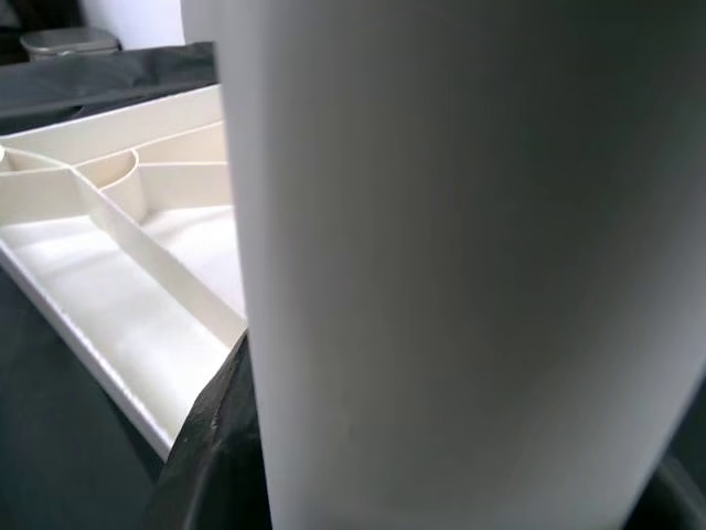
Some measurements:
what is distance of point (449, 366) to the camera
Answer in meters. The depth is 0.054 m.
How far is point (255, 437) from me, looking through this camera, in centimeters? It's roughly 6.3 cm from the lens.
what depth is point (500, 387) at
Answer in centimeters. Roughly 5.5 cm from the viewpoint.
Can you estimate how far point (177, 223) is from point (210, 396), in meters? About 0.250 m.
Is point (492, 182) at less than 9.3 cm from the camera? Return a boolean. True
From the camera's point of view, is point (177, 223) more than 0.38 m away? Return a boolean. False
